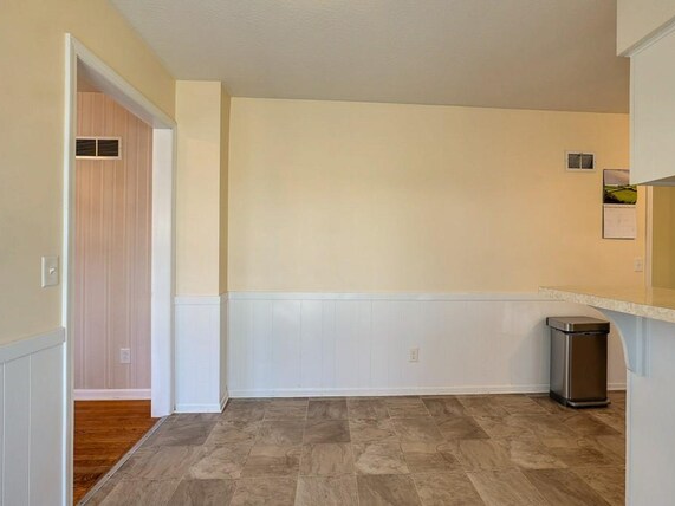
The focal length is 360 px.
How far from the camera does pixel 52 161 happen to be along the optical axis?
1.54 m

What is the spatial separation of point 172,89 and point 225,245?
4.05 feet

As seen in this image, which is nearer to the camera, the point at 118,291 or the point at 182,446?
the point at 182,446

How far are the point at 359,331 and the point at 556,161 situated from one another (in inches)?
92.5

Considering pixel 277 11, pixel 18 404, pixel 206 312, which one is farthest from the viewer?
pixel 206 312

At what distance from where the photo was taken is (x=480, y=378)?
3179 millimetres

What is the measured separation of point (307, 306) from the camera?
3117mm

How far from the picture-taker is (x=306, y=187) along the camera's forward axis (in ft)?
10.2

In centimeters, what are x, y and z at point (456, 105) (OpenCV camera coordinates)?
(106, -130, 315)

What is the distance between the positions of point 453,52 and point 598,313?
2.71 metres

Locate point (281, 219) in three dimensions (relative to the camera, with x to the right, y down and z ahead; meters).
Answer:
(-0.47, -0.29, 3.12)

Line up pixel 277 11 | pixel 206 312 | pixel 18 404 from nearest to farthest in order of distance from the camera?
1. pixel 18 404
2. pixel 277 11
3. pixel 206 312

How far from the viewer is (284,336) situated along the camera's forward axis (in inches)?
122

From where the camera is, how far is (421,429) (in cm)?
254

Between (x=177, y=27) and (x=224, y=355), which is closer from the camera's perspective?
(x=177, y=27)

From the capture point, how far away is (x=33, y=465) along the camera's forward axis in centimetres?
146

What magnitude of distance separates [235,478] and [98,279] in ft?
6.90

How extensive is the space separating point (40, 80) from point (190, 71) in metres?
1.36

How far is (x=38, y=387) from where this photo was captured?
1.48 m

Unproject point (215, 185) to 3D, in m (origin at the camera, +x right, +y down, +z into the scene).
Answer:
(-0.94, -0.53, 2.82)

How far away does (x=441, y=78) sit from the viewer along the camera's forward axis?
266cm

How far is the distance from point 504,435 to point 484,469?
491 mm
